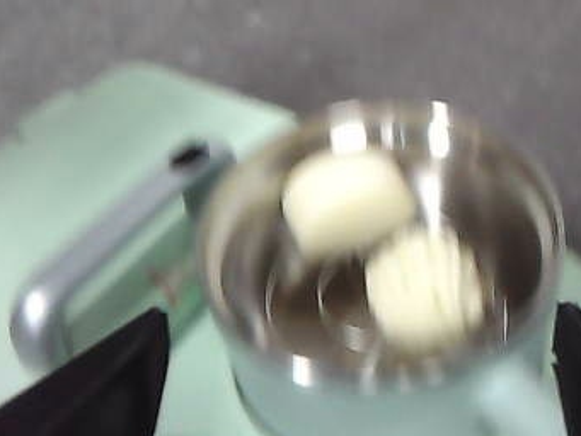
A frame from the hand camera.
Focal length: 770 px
Work out whether the spot at pixel (62, 344) or the spot at pixel (307, 103) is the more distant one.
=> spot at pixel (307, 103)
At what distance from the camera does the spot at pixel (31, 395) appear (centimeters)?
=> 9.8
Is the spot at pixel (530, 275) nearer to the camera than the spot at pixel (370, 45), or the other way round?
=> spot at pixel (530, 275)
